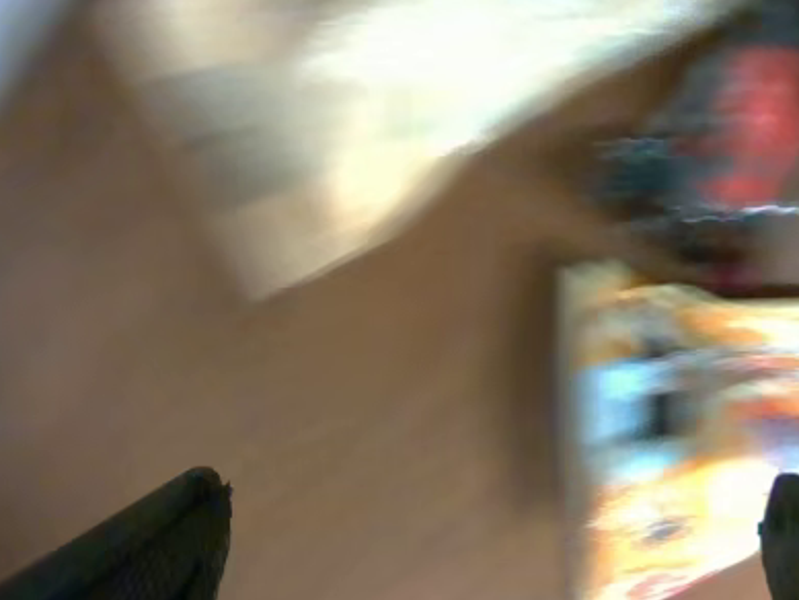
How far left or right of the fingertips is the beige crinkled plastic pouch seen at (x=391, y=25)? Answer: To line the gripper up with the beige crinkled plastic pouch seen at (x=391, y=25), it needs to move 44 millimetres left.
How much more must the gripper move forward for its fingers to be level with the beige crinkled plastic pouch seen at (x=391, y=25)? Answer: The gripper's remaining advance to be level with the beige crinkled plastic pouch seen at (x=391, y=25) is 223 millimetres.
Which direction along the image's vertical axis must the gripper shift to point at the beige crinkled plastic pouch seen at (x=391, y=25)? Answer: To line up on the beige crinkled plastic pouch seen at (x=391, y=25), the camera view shows the gripper should go up.
